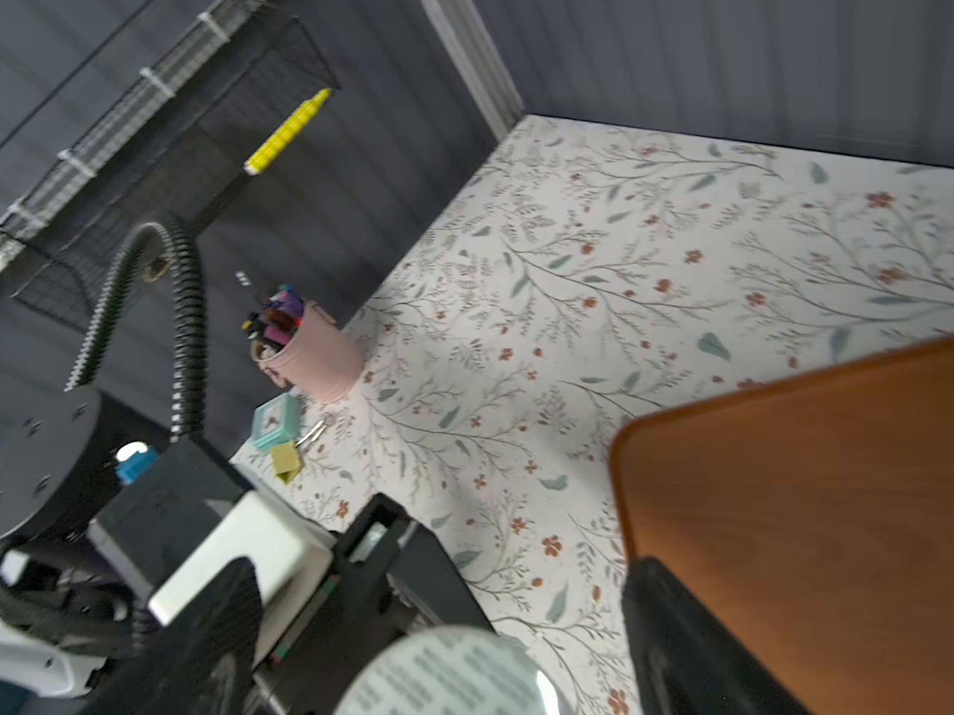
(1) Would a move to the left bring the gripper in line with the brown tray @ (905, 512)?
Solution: nope
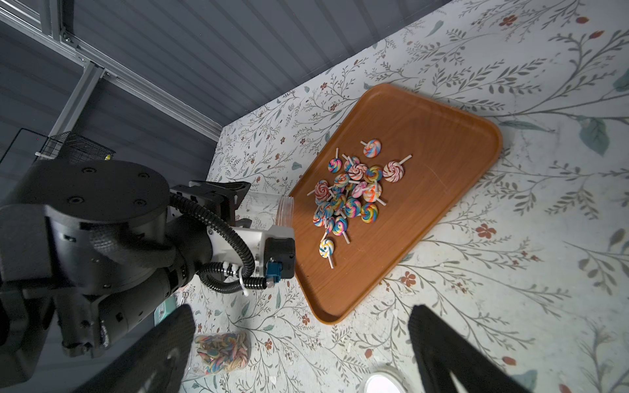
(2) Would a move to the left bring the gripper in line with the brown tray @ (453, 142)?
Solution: nope
